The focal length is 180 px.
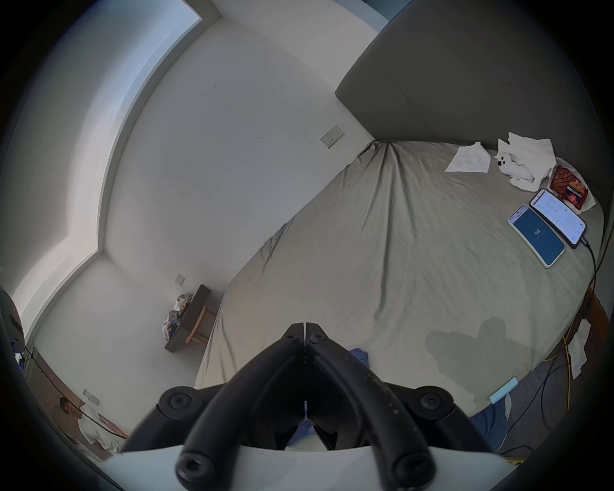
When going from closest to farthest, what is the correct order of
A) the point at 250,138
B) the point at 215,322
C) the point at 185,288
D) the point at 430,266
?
the point at 430,266
the point at 250,138
the point at 215,322
the point at 185,288

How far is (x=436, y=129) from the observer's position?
0.50 metres

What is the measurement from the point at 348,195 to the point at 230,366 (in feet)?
3.55

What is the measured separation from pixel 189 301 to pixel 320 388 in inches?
86.09

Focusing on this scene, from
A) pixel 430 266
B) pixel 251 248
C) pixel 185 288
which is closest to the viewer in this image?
pixel 430 266

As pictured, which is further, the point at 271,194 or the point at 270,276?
the point at 271,194

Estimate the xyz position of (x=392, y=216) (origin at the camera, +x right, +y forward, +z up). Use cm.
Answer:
(28.6, 56.2, 10.0)

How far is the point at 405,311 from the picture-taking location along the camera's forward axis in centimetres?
33.8

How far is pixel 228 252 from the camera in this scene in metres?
1.66

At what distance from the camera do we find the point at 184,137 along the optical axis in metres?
1.10

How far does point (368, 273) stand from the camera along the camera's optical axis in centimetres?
49.6

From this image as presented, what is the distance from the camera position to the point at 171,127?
103.5 centimetres

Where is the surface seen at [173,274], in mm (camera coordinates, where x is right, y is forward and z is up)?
(-1586, 1764, -338)

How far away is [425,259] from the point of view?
1.227 feet

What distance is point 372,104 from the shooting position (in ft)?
2.46

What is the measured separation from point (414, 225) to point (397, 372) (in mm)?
383

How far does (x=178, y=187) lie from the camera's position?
4.283 feet

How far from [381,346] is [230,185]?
4.841 ft

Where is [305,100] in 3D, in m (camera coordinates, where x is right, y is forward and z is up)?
(-0.012, 1.067, 1.078)

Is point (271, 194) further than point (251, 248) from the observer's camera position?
No

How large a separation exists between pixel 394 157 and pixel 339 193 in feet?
1.32

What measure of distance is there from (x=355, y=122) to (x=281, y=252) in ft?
3.70

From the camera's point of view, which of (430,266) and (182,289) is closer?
(430,266)
